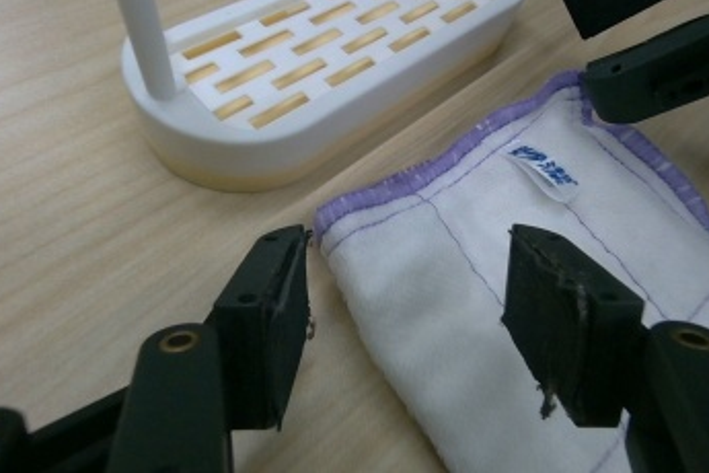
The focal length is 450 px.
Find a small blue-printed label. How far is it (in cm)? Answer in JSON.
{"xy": [551, 175], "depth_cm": 14.5}
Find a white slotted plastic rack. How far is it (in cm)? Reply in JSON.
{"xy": [259, 81], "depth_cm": 14.6}
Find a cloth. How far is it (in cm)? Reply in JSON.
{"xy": [412, 233], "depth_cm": 12.9}
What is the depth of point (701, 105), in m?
0.20
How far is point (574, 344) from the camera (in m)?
0.07
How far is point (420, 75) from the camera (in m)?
0.16
